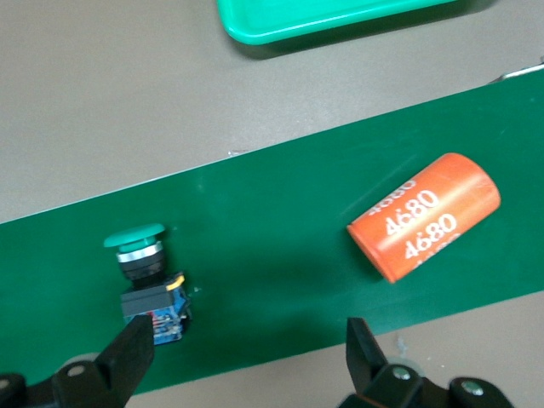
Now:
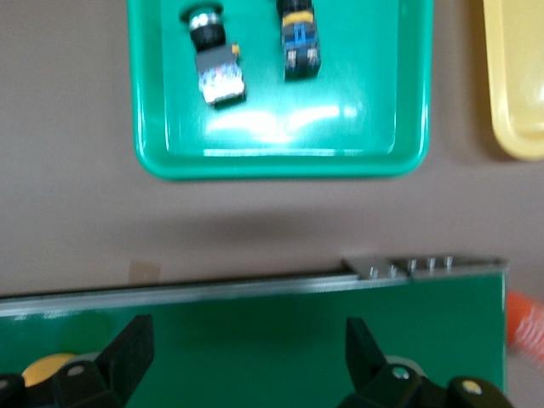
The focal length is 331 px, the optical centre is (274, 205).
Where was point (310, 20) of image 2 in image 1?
out of view
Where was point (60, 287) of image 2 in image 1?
hidden
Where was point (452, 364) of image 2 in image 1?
out of view
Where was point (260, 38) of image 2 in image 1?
out of view
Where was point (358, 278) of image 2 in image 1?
[492, 80]
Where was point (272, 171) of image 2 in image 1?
[365, 17]
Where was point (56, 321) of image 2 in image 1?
[185, 180]
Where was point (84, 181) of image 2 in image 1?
[173, 77]
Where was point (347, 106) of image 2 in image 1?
out of view
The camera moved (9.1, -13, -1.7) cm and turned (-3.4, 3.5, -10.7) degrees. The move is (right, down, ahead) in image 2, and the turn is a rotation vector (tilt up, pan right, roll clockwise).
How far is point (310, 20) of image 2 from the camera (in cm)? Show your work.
Match in image 1: out of view, so can't triangulate
Depth ≈ 26.4 cm
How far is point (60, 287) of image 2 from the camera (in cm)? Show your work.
Match in image 1: hidden, so can't triangulate
Depth ≈ 31.5 cm
